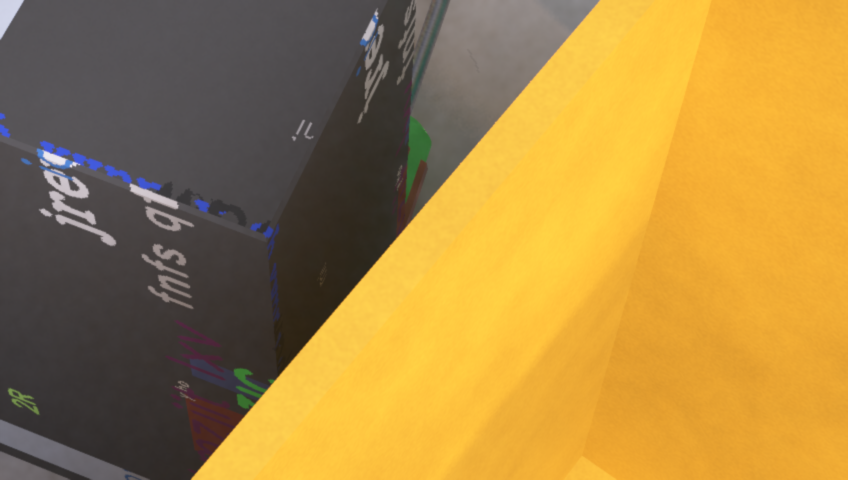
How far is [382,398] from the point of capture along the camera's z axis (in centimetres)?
27.7

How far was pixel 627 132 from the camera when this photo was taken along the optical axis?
312 millimetres

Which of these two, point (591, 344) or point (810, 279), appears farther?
point (591, 344)

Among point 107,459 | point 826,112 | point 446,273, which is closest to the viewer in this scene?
point 446,273

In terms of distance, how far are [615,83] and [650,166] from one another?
6.0cm

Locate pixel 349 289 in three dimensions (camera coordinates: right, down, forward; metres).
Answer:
(-0.015, 0.010, 0.406)

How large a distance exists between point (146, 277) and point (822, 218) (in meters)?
0.12

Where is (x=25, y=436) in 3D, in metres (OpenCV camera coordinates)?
(-0.090, 0.044, 0.459)

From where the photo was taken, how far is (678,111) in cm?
33.7

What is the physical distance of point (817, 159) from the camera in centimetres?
32.3

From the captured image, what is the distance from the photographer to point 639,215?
36.2 centimetres

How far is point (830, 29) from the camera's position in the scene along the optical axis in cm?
29.6

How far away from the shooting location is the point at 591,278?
35.8cm

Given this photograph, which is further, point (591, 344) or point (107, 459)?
point (107, 459)

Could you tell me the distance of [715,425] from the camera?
1.380ft

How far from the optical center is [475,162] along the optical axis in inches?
10.45

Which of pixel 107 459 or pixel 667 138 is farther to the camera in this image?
pixel 107 459

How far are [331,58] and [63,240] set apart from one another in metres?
0.06

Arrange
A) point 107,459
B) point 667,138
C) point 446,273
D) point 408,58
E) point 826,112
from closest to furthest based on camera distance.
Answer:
point 446,273 < point 826,112 < point 667,138 < point 408,58 < point 107,459

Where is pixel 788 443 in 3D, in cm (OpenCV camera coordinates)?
(7.3, 4.1, 40.5)

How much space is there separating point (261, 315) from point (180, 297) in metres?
0.02

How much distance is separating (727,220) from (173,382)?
112 mm

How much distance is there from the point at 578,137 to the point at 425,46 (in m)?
0.24
